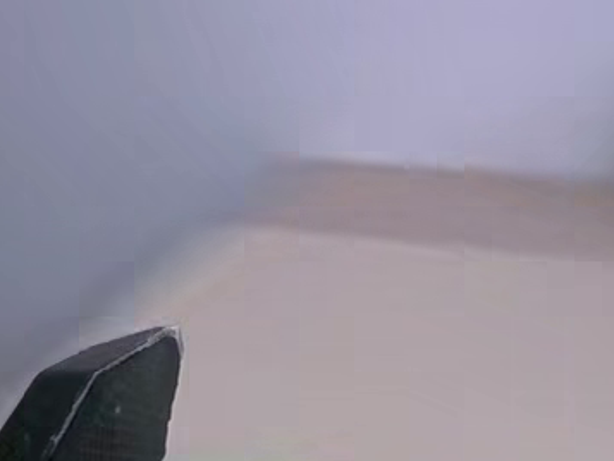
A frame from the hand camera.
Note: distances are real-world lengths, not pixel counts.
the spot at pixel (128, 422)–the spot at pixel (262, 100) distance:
77.8 centimetres
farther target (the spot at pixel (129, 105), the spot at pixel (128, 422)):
the spot at pixel (129, 105)
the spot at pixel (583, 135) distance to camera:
80.7 centimetres
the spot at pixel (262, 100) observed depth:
83.8 centimetres
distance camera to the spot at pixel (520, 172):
82.1 centimetres
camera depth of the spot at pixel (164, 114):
86.0 centimetres
